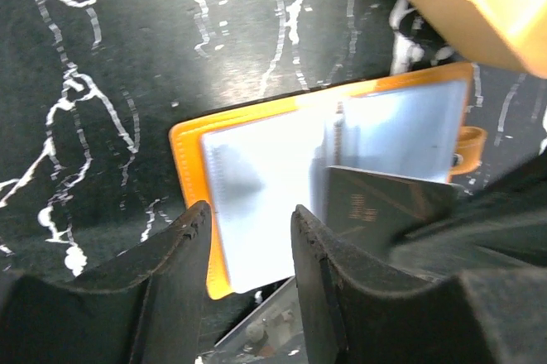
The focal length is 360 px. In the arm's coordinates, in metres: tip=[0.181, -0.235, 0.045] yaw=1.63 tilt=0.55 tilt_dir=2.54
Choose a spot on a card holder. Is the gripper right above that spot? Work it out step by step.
Card holder: pixel (257, 150)
Spot straight below the gripper: (233, 187)
Error right in the picture ≈ 0.012 m
Error up in the picture ≈ 0.016 m
Picture right, in the arm's axes = (cos(yaw), sin(yaw)) = (cos(1.63), sin(1.63)) = (-0.059, 0.998)
Picture up, in the arm's axes = (-sin(yaw), cos(yaw)) = (-0.998, -0.059)
Move = error right · picture right + error up · picture up = 0.012 · (-0.059, 0.998) + 0.016 · (-0.998, -0.059) = (-0.017, 0.011) m
Target = tip + move = (0.181, -0.235) + (-0.017, 0.011) = (0.164, -0.224) m
Distance to move = √((-0.017)² + 0.011²) = 0.02025 m
Lined up (within 0.02 m)? 0.02025 ≥ 0.02, so no
